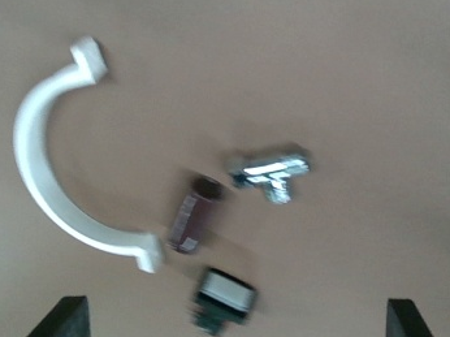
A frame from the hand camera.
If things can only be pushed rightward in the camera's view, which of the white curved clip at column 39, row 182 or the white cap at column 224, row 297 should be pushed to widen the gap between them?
the white cap
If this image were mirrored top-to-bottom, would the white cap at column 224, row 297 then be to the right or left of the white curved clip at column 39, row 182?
right
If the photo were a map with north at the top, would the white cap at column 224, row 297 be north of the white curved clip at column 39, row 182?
no
